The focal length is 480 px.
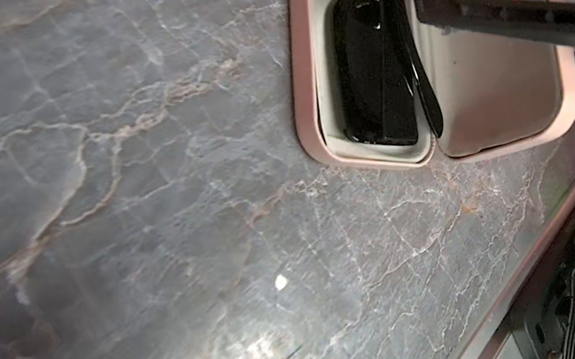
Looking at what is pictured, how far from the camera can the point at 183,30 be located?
0.586 feet

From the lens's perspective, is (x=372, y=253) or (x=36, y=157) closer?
(x=36, y=157)

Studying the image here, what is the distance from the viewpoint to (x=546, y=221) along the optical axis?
285 mm

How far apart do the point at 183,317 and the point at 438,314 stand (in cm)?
11.9

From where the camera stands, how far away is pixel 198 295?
16.7 centimetres

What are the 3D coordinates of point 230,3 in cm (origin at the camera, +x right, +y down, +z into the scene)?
(-2.0, -6.3, 19.0)

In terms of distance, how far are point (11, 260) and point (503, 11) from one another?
0.153m

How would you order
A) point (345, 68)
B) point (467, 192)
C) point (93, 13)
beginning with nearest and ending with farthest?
point (93, 13), point (345, 68), point (467, 192)

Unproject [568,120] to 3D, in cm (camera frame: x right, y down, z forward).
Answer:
(10.9, -2.1, 16.7)

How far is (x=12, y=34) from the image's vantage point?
0.153 m

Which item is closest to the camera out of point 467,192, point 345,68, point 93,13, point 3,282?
point 3,282

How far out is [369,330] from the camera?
0.655 feet

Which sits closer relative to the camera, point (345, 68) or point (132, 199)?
point (132, 199)

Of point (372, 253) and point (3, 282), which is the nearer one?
point (3, 282)

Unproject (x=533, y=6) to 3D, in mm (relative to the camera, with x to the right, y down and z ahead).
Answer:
(76, -50, 134)

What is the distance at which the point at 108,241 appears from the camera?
0.157m

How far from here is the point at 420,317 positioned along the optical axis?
0.216 meters

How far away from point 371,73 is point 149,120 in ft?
0.297

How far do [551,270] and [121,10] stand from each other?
0.248m

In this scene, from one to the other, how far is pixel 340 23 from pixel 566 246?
0.641ft

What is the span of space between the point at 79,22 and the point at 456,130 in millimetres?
150

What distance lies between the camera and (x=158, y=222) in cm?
16.5

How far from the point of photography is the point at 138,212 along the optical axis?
0.533 ft
